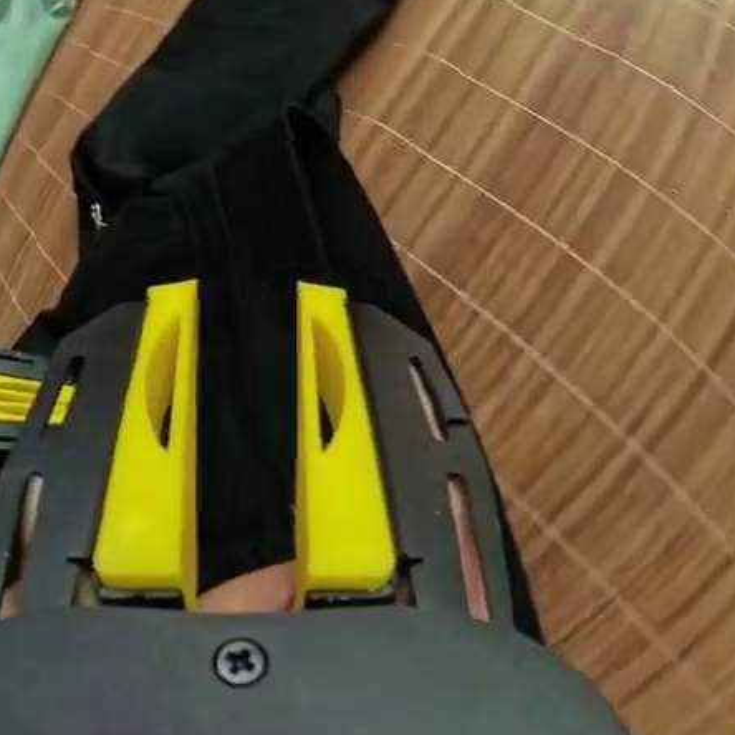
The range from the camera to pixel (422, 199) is 28.5 centimeters.
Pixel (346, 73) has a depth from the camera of 30.1 centimeters.
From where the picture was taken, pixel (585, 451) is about 25.8 centimeters away.
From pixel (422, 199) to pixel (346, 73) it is 11.9 centimeters.
